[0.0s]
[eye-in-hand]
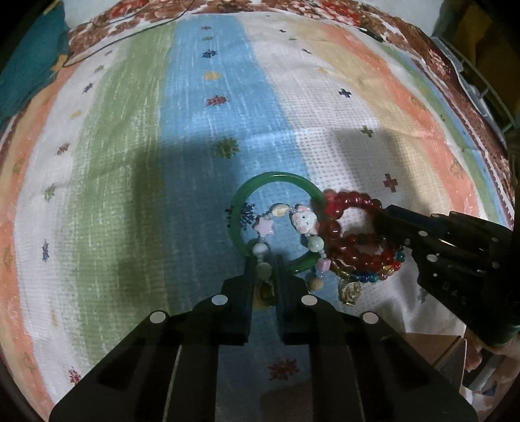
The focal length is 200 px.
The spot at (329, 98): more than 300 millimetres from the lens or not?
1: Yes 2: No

2: No

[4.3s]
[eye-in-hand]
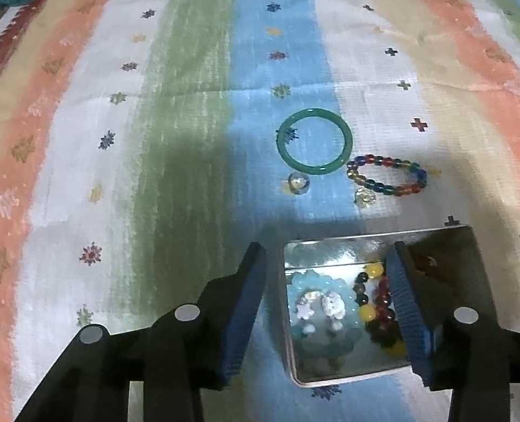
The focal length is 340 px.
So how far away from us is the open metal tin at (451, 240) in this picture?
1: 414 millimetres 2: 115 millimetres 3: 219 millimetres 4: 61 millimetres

3: 219 millimetres

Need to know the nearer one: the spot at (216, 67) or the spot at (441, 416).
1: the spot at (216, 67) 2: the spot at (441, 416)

2: the spot at (441, 416)

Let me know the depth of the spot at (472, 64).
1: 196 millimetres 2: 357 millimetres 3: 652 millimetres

2: 357 millimetres

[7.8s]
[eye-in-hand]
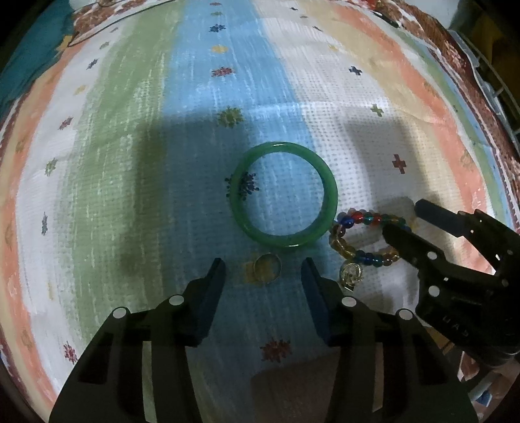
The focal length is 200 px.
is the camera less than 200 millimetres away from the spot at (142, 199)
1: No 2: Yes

2: Yes

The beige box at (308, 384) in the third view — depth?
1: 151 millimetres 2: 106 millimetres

2: 106 millimetres

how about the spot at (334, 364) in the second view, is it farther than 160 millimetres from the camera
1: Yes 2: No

1: Yes

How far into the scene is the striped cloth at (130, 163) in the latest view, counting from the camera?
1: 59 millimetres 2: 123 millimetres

2: 123 millimetres

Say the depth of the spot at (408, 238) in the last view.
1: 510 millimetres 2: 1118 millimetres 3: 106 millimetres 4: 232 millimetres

3: 106 millimetres

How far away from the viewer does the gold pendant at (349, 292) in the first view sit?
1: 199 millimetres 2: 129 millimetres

2: 129 millimetres

